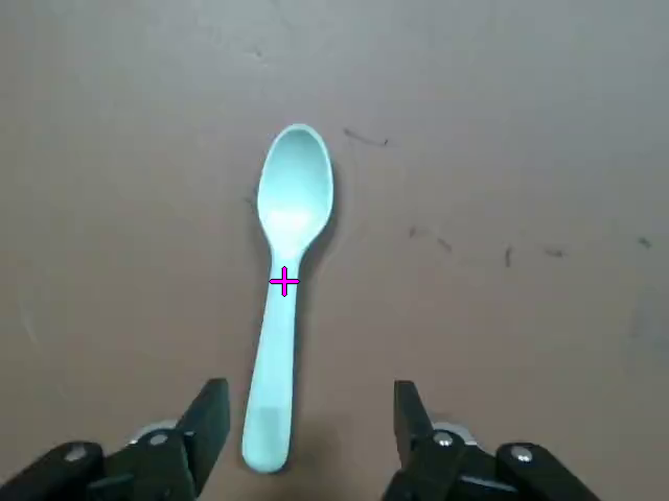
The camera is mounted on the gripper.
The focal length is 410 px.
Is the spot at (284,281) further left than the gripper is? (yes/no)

Yes.

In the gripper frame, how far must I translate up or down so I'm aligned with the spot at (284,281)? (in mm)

Up 40 millimetres.

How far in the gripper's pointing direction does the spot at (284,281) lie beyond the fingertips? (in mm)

24 millimetres.

